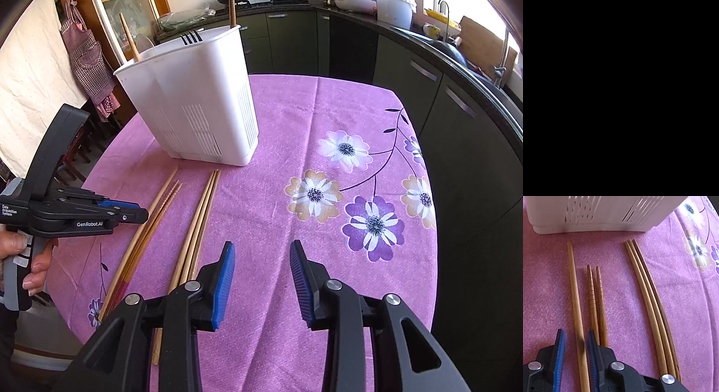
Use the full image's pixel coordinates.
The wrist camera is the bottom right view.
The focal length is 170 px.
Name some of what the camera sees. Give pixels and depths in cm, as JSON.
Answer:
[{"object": "light single chopstick", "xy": [575, 290], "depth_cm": 13.4}]

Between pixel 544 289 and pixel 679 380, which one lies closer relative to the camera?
pixel 544 289

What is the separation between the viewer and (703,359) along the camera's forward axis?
0.186m

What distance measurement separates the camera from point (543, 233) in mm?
133

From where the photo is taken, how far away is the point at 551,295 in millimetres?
128

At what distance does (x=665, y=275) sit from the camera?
18.2cm

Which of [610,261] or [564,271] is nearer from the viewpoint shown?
[564,271]

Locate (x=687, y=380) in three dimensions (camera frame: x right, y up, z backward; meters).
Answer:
(0.088, -0.101, -0.171)

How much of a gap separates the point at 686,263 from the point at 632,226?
8.9 centimetres

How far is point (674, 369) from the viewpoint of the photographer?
159 mm

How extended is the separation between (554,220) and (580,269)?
0.163 ft

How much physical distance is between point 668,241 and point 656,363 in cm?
14.2

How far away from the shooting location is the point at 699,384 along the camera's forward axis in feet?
0.588

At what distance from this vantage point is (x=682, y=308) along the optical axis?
0.603 ft

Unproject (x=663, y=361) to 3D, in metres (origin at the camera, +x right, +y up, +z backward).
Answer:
(0.046, -0.066, -0.155)

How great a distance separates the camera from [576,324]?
13.0 cm

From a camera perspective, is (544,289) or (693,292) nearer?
(544,289)

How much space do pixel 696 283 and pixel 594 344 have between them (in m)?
0.163
